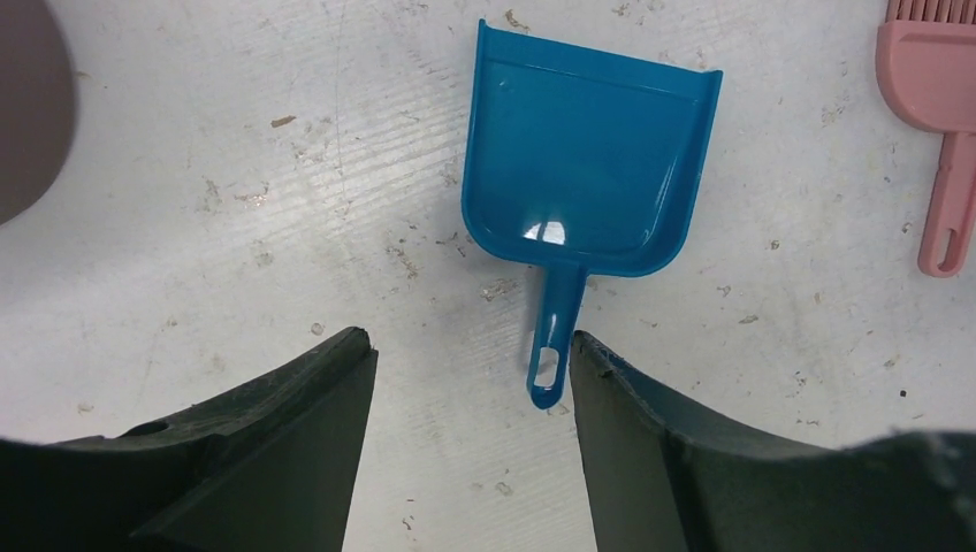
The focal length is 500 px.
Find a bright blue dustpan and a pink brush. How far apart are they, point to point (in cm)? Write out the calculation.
Bright blue dustpan: at (591, 129), depth ≈ 26.0 cm
Pink brush: at (927, 35), depth ≈ 25.9 cm
Gap in the image plane ≈ 18.3 cm
Depth gap = 26.0 − 25.9 = 0.1 cm
Distance = √(gap in the image plane² + depth gap²) = √(18.3² + 0.1²) = 18.3 cm
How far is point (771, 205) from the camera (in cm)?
27.5
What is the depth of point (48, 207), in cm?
25.2
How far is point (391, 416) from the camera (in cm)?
28.5
